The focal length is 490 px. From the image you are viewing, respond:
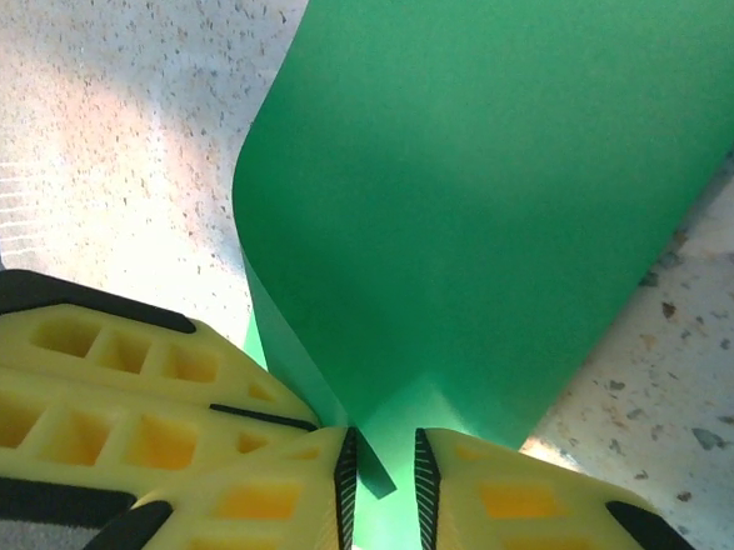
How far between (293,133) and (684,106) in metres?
0.086

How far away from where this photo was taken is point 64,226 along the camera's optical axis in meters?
0.324

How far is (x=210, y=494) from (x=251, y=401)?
31 mm

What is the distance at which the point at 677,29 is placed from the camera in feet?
0.212

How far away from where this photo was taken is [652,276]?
2.98 inches

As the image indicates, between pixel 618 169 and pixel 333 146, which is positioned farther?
pixel 333 146

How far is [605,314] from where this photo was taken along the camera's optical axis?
0.081 m

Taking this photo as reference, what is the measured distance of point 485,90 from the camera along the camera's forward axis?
0.085 m

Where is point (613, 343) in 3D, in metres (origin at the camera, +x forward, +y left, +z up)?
(0.082, -0.042, -0.012)

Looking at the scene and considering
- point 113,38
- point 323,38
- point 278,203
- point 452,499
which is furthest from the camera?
point 113,38

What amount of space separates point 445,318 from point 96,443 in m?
0.068

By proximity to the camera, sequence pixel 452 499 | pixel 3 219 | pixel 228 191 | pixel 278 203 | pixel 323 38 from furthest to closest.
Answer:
pixel 3 219 → pixel 228 191 → pixel 278 203 → pixel 323 38 → pixel 452 499

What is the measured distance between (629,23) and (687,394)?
57mm

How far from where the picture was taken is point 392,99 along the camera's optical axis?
10.0cm

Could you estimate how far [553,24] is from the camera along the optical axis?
0.246 feet

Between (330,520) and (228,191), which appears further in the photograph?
(228,191)

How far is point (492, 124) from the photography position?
0.280ft

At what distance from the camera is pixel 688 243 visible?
71 mm

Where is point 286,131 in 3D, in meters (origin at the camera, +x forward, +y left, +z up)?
(0.125, 0.020, 0.036)

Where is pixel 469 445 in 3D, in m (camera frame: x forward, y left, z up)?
(0.080, -0.017, -0.028)

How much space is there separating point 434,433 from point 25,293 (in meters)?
0.084

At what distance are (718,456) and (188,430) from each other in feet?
0.285

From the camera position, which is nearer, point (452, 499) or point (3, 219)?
point (452, 499)
